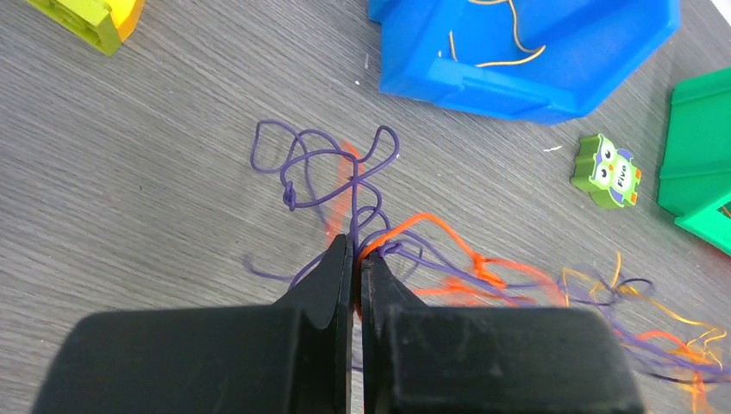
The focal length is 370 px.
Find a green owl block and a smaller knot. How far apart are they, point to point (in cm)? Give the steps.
Green owl block: at (608, 176), depth ~ 32.7 cm
Smaller knot: at (290, 194), depth ~ 22.3 cm
Difference in the image plane ~ 26.0 cm
Depth difference = 32.7 - 22.3 = 10.4 cm
Distance = sqrt(difference in the image plane**2 + depth difference**2) = sqrt(26.0**2 + 10.4**2) = 28.0 cm
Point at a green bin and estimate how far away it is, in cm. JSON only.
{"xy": [694, 196], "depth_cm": 35.2}
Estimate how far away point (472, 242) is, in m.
0.281
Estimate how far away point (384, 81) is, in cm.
22.2
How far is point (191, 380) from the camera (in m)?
0.030
